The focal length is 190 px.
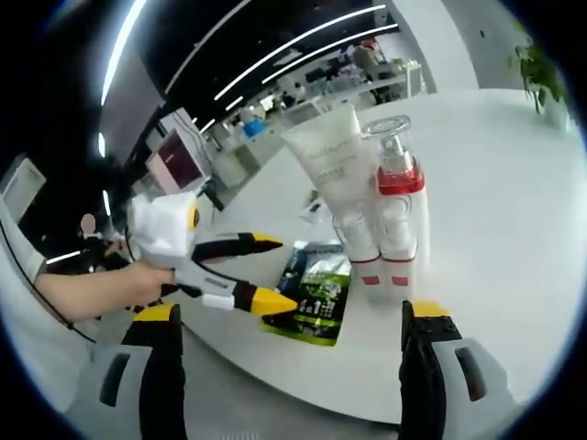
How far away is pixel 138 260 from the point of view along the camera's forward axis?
179 mm

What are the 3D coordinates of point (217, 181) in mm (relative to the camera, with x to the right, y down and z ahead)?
(-1508, -814, 3767)

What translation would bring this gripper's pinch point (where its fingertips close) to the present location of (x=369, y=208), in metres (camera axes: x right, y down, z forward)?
(0.045, -0.064, 0.004)

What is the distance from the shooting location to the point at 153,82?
35.8cm

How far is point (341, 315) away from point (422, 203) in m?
0.148

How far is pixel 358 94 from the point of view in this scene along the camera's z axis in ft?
6.305

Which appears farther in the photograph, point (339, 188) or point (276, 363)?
point (276, 363)

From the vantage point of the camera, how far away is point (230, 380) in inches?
7.29

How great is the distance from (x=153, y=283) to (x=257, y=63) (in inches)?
191.75

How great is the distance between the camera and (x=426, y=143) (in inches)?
14.23

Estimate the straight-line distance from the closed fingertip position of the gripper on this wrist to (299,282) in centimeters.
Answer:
14.3

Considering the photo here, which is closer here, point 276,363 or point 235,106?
point 276,363

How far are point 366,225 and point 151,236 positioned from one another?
19.1 cm

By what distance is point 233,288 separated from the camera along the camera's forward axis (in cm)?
18.5

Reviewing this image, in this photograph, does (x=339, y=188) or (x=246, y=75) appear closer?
(x=339, y=188)

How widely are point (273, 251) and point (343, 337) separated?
217 millimetres

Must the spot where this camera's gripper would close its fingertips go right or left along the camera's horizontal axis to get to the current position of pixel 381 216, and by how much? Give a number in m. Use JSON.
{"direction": "right", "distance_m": 0.050}

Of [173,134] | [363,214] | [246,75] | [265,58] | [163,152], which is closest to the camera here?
[363,214]

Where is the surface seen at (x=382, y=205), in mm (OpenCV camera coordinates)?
(64, -10, 125)

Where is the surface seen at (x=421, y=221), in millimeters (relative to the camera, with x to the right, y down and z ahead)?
(105, 1, 132)

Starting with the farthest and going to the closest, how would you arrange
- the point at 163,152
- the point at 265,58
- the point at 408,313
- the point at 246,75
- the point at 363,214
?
the point at 246,75, the point at 265,58, the point at 163,152, the point at 363,214, the point at 408,313

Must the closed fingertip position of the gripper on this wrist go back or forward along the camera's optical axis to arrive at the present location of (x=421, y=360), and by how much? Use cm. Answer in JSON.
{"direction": "back", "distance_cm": 8.1}

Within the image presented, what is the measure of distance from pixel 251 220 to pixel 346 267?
0.336 meters

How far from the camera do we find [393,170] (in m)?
0.123

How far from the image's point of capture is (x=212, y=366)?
0.215 m

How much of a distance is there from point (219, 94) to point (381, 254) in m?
5.027

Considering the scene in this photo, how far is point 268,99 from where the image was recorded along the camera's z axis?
397.8 centimetres
